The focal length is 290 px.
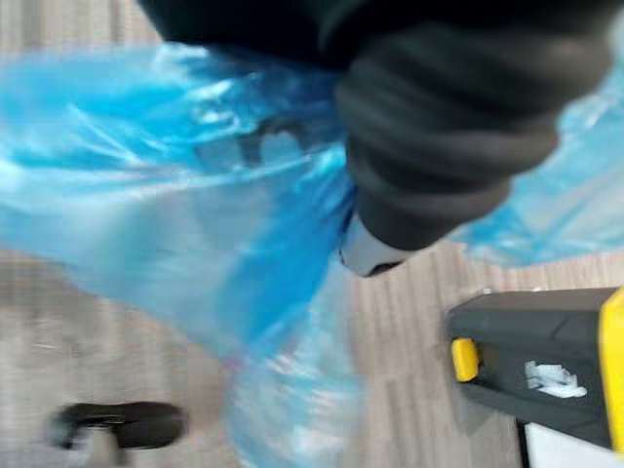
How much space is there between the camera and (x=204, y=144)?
0.266 ft

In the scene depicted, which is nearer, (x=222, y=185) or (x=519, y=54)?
(x=519, y=54)

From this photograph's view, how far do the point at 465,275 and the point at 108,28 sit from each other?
117.9 cm

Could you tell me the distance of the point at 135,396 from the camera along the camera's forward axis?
0.523m

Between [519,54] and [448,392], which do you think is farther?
[448,392]

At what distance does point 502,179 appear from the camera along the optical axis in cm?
4.9

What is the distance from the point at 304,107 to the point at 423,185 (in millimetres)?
41

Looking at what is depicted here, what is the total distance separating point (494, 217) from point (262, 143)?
0.078 meters

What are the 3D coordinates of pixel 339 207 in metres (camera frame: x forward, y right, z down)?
(0.095, 0.006, -0.011)

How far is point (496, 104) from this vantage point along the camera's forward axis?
0.041m

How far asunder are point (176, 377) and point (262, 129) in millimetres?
620

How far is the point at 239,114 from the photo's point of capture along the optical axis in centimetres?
7.7

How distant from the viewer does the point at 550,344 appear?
2.269 feet

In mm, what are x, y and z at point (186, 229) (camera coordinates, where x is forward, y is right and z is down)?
(95, -43, -4)

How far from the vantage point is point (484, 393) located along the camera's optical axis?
0.886 meters

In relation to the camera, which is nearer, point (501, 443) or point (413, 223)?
point (413, 223)

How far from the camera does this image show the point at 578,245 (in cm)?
13.6
